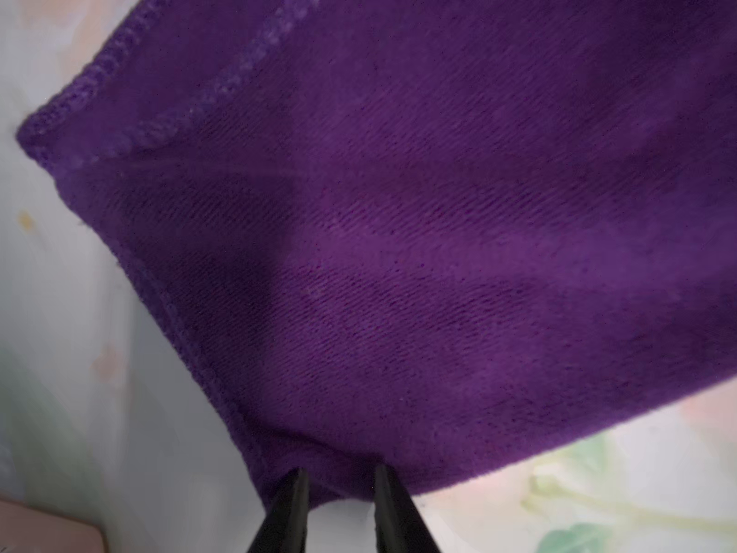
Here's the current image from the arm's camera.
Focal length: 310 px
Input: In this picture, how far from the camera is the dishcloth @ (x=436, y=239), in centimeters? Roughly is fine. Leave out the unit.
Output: 8
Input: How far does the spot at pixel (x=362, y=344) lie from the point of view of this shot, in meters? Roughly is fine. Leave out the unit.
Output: 0.09
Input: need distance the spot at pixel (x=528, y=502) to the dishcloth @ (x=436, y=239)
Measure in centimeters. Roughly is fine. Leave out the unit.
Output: 8
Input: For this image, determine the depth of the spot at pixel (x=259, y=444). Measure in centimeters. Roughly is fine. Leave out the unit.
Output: 10
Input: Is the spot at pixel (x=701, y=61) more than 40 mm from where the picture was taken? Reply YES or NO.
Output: YES.
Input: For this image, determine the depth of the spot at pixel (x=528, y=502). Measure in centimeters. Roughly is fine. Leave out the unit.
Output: 9
